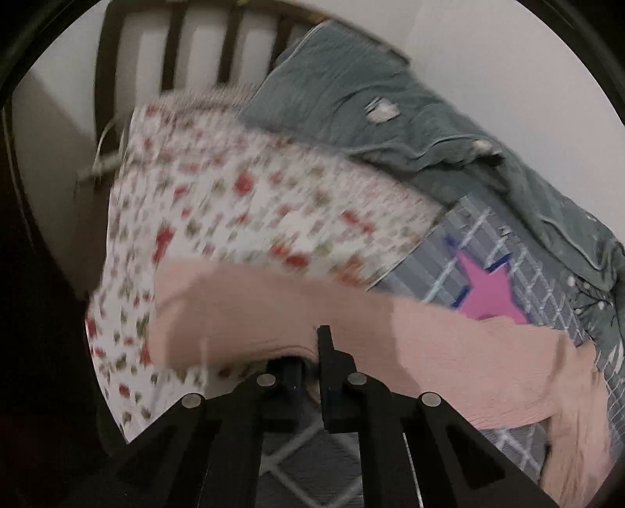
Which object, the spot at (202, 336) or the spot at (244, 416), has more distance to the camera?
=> the spot at (202, 336)
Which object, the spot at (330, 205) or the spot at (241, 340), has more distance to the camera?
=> the spot at (330, 205)
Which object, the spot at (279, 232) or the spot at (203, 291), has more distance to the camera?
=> the spot at (279, 232)
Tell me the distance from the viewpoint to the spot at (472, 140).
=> about 25.5 cm
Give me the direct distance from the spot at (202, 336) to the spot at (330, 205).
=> about 18.6 cm
